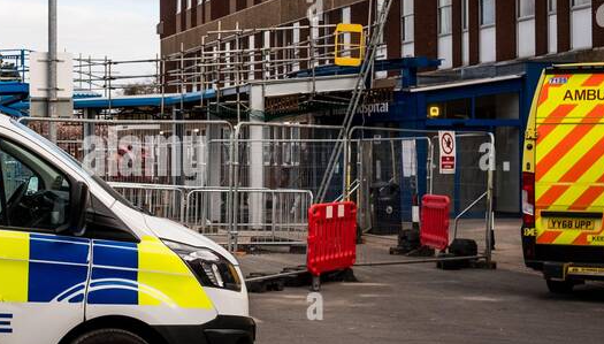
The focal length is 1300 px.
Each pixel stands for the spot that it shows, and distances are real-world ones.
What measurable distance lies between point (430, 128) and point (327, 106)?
321 centimetres

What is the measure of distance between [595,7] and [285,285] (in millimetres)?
17206

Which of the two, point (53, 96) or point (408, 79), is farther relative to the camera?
point (408, 79)

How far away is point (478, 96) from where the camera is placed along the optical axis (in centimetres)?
3658

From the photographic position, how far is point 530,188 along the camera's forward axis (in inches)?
637

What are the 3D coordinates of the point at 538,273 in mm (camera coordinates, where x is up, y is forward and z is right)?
(-1559, 20532, 3600)

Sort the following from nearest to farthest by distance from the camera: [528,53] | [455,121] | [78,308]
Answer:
[78,308] < [455,121] < [528,53]

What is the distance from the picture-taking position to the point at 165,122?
19022mm

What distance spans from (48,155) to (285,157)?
14.0m

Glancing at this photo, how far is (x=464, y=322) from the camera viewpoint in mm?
13793

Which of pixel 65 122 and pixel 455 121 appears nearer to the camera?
pixel 65 122

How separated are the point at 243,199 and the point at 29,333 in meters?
13.0

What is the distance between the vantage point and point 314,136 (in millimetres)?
22499

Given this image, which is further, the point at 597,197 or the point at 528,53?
the point at 528,53

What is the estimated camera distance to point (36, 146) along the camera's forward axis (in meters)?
7.47

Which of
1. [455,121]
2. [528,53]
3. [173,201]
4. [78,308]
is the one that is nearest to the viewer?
[78,308]

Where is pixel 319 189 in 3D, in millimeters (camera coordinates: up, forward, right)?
(-288, 21851, 277)

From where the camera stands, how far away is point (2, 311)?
23.7 ft

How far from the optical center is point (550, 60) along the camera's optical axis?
3332cm

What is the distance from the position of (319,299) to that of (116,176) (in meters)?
6.07

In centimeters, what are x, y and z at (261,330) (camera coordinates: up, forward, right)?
(-155, 1274, -39)

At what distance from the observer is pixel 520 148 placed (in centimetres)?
3433

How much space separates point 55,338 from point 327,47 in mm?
30099
